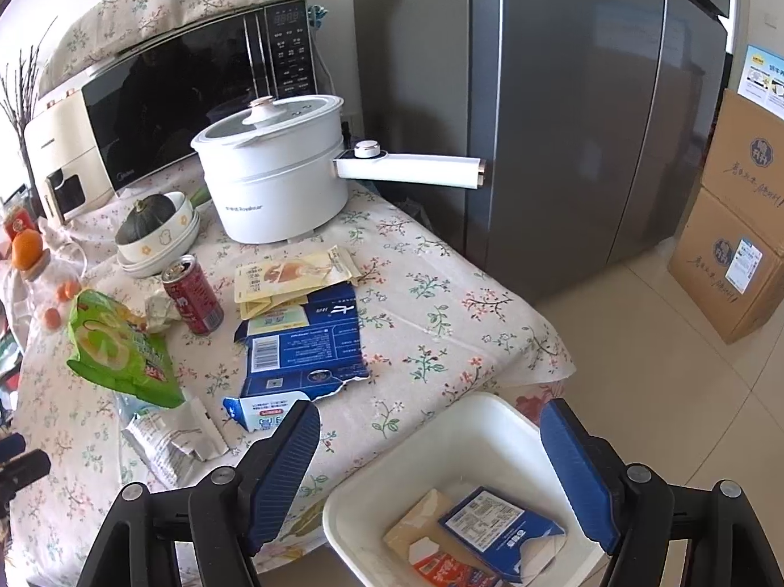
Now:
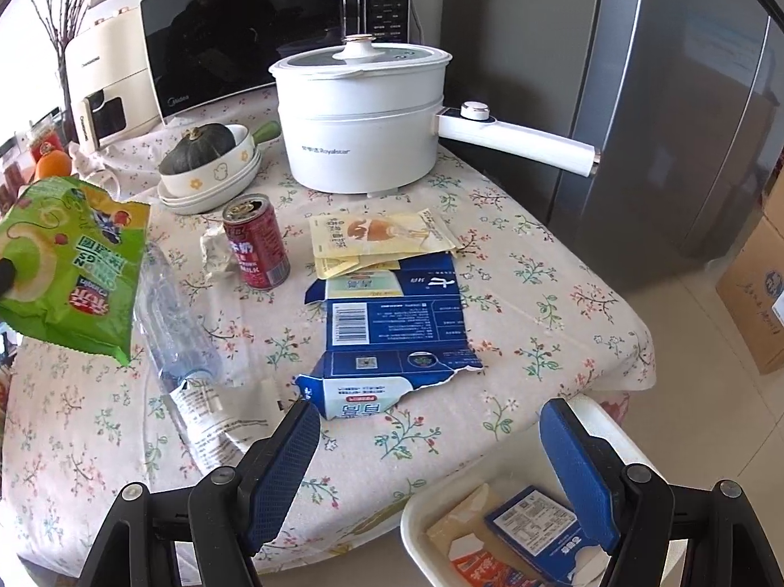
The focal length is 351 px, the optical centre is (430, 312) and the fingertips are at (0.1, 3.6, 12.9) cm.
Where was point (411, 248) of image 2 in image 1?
[314, 284]
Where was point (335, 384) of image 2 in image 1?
[249, 402]
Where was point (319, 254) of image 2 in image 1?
[239, 299]
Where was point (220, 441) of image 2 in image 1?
[168, 454]
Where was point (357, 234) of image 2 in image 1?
[271, 278]
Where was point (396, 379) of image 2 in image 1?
[296, 393]
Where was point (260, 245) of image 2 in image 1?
[193, 299]
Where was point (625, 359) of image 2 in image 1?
[521, 353]
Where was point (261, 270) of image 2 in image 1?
[197, 318]
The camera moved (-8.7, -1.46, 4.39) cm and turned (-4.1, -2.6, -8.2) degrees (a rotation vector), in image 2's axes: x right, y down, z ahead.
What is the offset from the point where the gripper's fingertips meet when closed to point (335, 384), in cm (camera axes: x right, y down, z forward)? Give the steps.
Match in image 1: (249, 402)
Lens distortion: too large to triangulate
Estimated depth: about 23.7 cm
Right of the camera: about -6.7 cm
Down from the camera: about 5.1 cm
Offset = (right, down, depth) - fingertips = (-6.7, 5.1, 23.7) - (0.1, 3.6, 12.9) = (-6.8, 1.5, 10.8) cm
Between the fingers? no
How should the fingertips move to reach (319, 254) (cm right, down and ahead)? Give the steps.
Match in image 1: (239, 299)
Lens distortion: too large to triangulate
Estimated depth: about 30.2 cm
Right of the camera: about -10.0 cm
Down from the camera: about -5.3 cm
Offset = (right, down, depth) - fingertips = (-10.0, -5.3, 30.2) - (0.1, 3.6, 12.9) = (-10.1, -8.9, 17.3) cm
Between the fingers? no
